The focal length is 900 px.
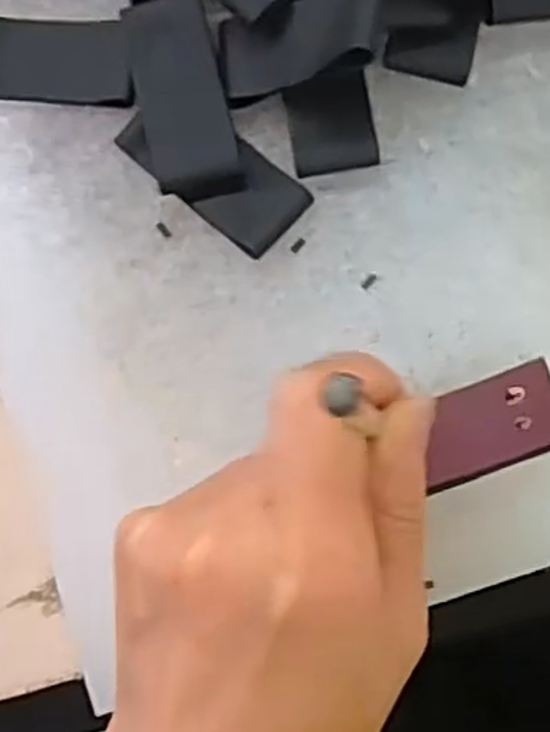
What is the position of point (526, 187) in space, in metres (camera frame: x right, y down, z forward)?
(0.080, -0.056, 0.286)

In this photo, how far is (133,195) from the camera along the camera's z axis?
11.63 inches

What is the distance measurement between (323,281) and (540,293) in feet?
0.22

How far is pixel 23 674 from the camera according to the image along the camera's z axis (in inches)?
11.65

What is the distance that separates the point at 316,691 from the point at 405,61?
19.1 centimetres

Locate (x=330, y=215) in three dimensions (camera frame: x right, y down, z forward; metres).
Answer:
(0.018, -0.047, 0.288)

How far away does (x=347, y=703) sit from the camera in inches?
7.82

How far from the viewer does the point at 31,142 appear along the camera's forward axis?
30.3cm

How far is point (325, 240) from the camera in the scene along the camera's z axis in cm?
28.7

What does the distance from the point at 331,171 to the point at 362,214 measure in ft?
0.05

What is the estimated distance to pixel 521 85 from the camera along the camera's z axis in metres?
0.29

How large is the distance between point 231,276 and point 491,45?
111 millimetres

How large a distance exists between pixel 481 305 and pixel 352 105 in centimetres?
7.5

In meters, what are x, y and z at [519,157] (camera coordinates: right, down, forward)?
(0.077, -0.065, 0.287)

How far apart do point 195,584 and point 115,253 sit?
0.14 metres

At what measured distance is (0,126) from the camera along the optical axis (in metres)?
0.30

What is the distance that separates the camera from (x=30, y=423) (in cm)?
28.8

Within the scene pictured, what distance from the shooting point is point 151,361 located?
0.28 m
